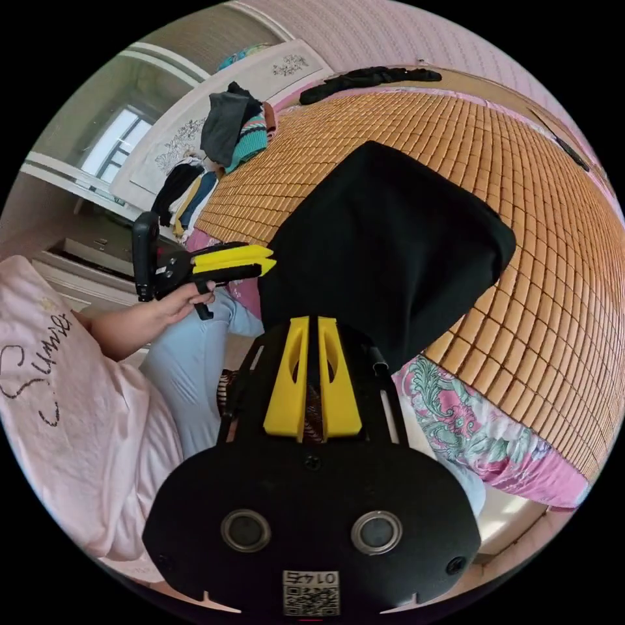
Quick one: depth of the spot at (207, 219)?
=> around 636 millimeters
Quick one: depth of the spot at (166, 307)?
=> around 191 millimeters
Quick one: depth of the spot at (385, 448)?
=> around 46 millimeters
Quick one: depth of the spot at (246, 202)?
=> around 491 millimeters
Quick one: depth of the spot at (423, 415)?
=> around 204 millimeters
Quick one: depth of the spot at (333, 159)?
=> around 361 millimeters
